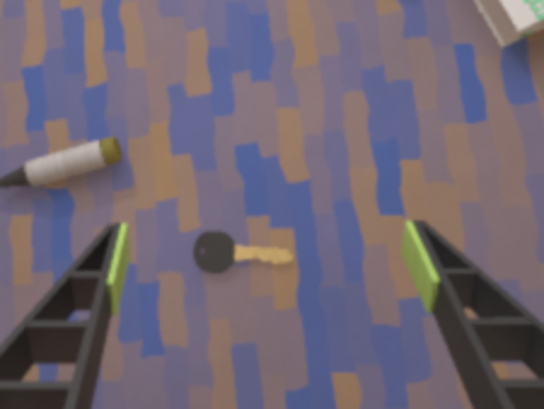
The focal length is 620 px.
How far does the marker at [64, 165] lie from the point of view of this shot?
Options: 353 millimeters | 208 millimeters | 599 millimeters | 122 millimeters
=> 353 millimeters
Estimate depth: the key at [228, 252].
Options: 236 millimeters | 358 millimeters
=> 358 millimeters
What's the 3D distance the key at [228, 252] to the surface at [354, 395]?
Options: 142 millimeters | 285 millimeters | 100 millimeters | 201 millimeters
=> 100 millimeters
